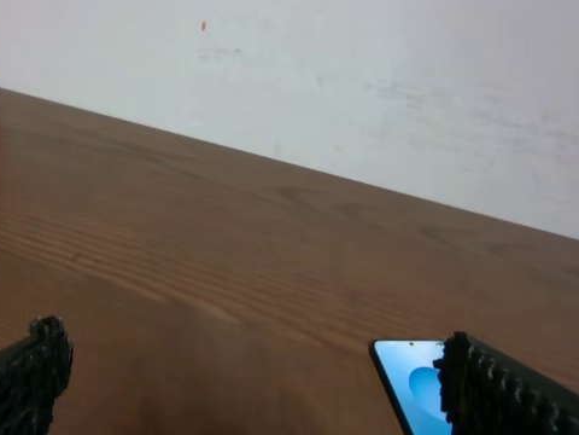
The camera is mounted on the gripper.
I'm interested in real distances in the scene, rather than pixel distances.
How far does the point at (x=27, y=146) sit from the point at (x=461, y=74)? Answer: About 22.7 inches.
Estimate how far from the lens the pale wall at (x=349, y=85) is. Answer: About 22.0 inches.
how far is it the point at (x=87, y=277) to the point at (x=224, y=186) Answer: About 9.0 inches.
